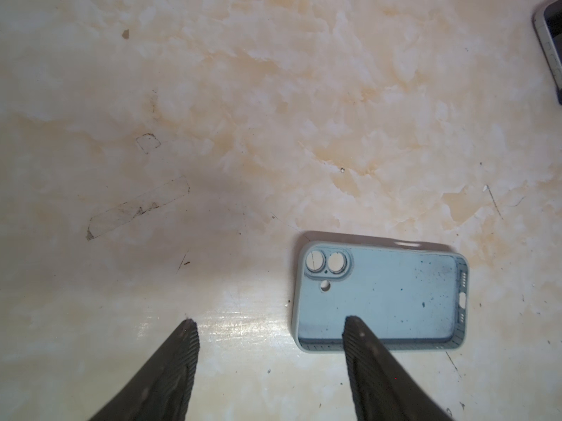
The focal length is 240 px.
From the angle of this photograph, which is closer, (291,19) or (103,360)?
(103,360)

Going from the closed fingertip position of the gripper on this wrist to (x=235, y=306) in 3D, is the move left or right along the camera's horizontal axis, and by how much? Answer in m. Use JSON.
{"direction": "left", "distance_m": 0.027}

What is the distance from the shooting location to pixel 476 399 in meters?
0.220

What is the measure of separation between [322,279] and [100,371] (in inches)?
6.15

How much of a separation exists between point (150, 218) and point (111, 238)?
2.6 centimetres

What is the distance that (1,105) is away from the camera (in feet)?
0.431

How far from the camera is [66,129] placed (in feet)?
0.459

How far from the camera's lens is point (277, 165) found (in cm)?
17.5

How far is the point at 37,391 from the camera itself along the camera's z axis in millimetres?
138

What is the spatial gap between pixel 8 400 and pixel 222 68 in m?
0.234

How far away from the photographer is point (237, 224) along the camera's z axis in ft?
0.549

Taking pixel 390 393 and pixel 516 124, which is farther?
pixel 516 124

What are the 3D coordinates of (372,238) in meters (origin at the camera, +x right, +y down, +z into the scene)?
(0.074, 0.020, 0.195)

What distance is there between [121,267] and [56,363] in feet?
0.206

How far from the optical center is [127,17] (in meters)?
0.148

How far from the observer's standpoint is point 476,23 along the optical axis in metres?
0.223

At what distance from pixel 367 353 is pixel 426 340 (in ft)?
0.561

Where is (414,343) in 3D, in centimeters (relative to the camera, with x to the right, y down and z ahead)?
(10.9, 10.2, 20.4)

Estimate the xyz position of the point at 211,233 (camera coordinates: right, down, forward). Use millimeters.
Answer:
(-49, 15, 163)

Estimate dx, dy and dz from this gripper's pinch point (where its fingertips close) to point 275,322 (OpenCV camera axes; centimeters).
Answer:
(0.1, 2.9, 7.9)

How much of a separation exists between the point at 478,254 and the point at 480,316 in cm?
5.2

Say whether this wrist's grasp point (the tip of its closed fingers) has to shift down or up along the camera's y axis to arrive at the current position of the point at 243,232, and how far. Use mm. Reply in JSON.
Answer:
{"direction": "up", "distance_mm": 33}

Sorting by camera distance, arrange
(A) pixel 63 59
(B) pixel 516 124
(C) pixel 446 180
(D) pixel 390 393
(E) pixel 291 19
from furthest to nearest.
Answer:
(B) pixel 516 124
(C) pixel 446 180
(E) pixel 291 19
(A) pixel 63 59
(D) pixel 390 393

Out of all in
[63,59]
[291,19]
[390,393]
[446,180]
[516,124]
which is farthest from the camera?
[516,124]

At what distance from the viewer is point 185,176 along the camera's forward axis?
0.158 m

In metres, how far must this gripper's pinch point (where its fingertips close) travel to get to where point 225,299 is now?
0.078

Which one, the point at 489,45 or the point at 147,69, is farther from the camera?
the point at 489,45
